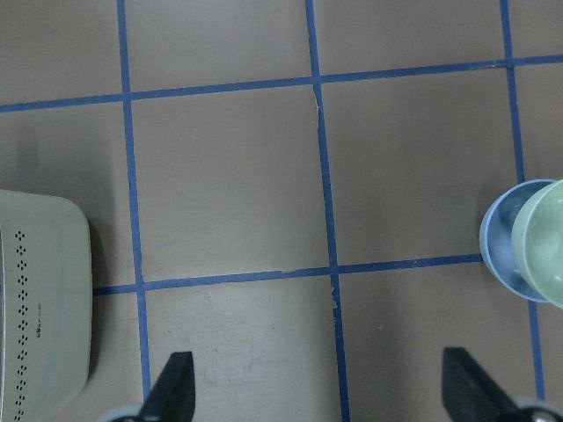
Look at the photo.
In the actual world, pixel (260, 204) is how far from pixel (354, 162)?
5.1 inches

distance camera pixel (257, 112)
20.2 inches

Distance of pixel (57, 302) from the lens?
16.6 inches

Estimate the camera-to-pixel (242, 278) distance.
19.9 inches

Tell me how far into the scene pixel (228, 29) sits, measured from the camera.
20.4 inches

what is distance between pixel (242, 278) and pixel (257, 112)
8.2 inches

